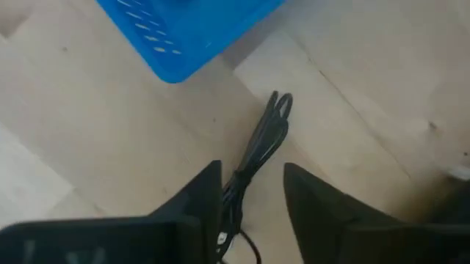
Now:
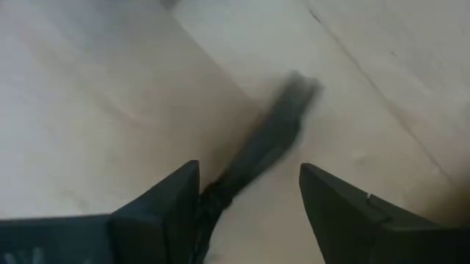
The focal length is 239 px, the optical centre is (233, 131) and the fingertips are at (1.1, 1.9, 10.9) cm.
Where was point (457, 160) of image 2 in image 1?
[419, 170]
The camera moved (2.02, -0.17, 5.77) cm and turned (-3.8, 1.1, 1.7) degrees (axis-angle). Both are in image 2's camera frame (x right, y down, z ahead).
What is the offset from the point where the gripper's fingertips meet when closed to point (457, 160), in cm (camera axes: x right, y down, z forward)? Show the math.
Same point in image 1: (419, 170)
Lens distortion: small
Corrected for the turn = (419, 170) rotated by (3.8, -1.1, -1.7) degrees = (411, 148)
Disparity in x = 411 - 457 = -46 px
Pixels from centre = 411 - 233 = 178 px
Depth = (focal length * move right - pixels from centre * move ahead) / disparity = (239 * 2.02 - 178 * 5.77) / (-46) = (482.78 - 1027.06) / (-46) = -544.28 / (-46) = 11.8 cm
Right of the camera = (x - centre x) * depth / focal length = (457 - 233) * 11.8 / 239 = 11.1 cm
Down from the camera = (y - centre y) * depth / focal length = (160 - 131) * 11.8 / 239 = 1.4 cm
From the fingertips = (right, down, depth) - fingertips = (11.1, 1.4, 11.8) - (1.1, 1.9, 10.9) = (10.0, -0.5, 0.9) cm
Between the fingers? no
